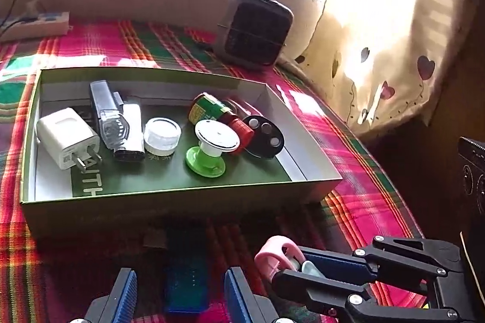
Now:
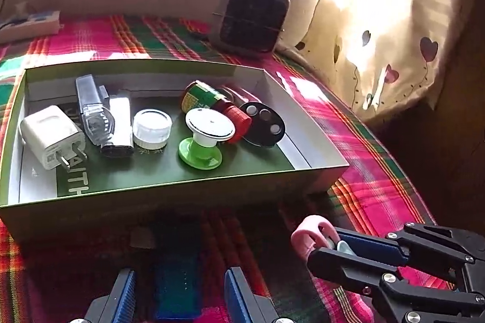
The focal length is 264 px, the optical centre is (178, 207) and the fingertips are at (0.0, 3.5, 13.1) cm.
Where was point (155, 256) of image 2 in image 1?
[167, 257]
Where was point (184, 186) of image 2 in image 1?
[191, 193]
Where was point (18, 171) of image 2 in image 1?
[34, 169]
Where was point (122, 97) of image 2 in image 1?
[133, 103]
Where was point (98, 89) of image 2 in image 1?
[112, 96]
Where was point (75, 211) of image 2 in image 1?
[91, 211]
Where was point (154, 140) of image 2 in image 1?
[164, 147]
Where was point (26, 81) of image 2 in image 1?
[41, 82]
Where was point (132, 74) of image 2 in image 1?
[142, 82]
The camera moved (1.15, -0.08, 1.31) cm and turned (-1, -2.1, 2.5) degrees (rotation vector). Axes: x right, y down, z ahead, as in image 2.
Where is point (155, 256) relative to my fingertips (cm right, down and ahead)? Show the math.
In image 1: (167, 257)
Lens distortion: small
Without the rotation = (167, 257) rotated by (1, 2.1, -2.5) degrees = (179, 252)
Shift in x = 179 − 155 = 24 px
Pixels from centre = 179 − 178 = 1 px
Depth = (focal length × move right − pixels from centre × move ahead) / shift = (264 × 1.15 − 1 × 1.31) / 24 = (303.6 − 1.31) / 24 = 302.29 / 24 = 12.6 cm
Right of the camera = (x − centre x) × depth / focal length = (155 − 178) × 12.6 / 264 = -1.1 cm
Down from the camera = (y − centre y) × depth / focal length = (256 − 207) × 12.6 / 264 = 2.3 cm
From the fingertips = (right, down, depth) − fingertips = (-1.1, 2.3, 12.6) − (0.0, 3.5, 13.1) = (-1.1, -1.2, -0.5) cm
Between the fingers? maybe
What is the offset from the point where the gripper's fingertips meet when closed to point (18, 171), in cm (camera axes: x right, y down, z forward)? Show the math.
In image 1: (34, 169)
Lens distortion: too large to triangulate
Estimated depth ≈ 14.6 cm
Right of the camera ≈ -10.3 cm
Down from the camera ≈ -2.3 cm
From the fingertips = (right, down, depth) − fingertips = (-10.3, -2.3, 14.6) − (0.0, 3.5, 13.1) = (-10.3, -5.8, 1.5) cm
Between the fingers? no
